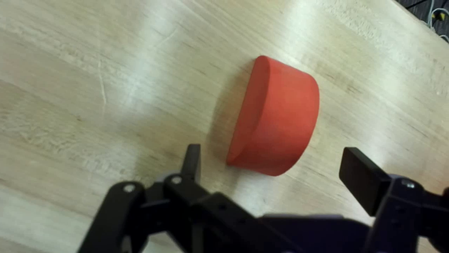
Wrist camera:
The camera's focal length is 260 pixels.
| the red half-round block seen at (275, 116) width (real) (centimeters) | 5 |
